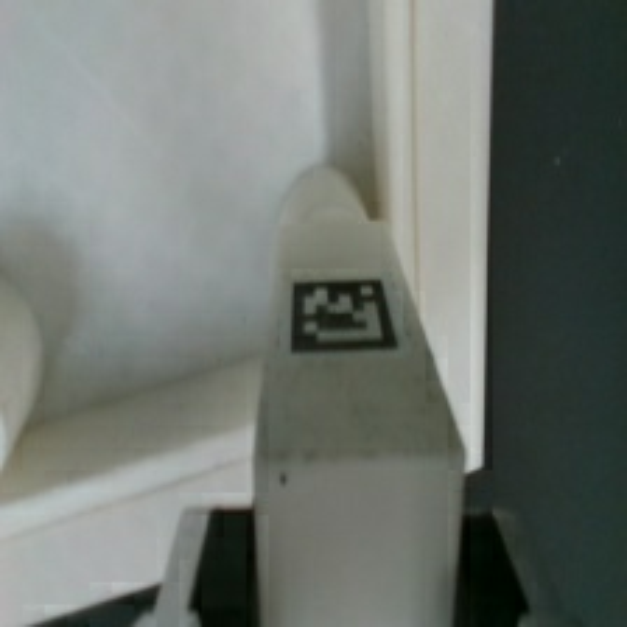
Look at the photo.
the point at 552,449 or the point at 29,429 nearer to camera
the point at 29,429

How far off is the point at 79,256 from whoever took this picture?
5.8 inches

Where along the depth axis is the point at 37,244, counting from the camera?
5.7 inches

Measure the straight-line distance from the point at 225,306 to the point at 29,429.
2.8 inches

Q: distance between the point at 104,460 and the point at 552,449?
6.8 inches

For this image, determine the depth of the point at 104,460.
5.4 inches

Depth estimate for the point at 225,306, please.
6.1 inches

